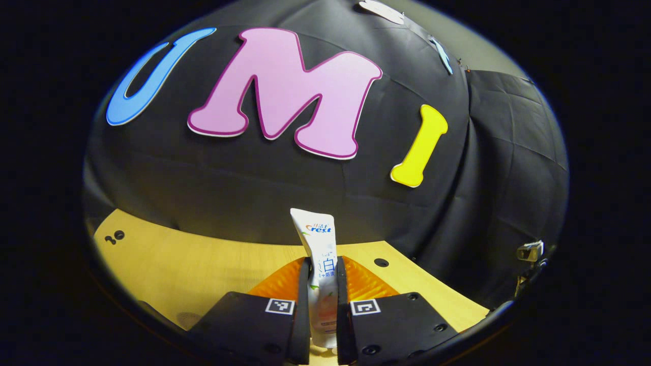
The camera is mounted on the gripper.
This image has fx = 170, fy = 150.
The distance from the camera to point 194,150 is 23.5 cm.
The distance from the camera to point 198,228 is 31.9 cm.
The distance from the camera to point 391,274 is 39.5 cm.
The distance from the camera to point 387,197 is 47.7 cm.
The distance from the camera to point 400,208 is 52.5 cm.
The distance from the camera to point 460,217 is 59.7 cm.
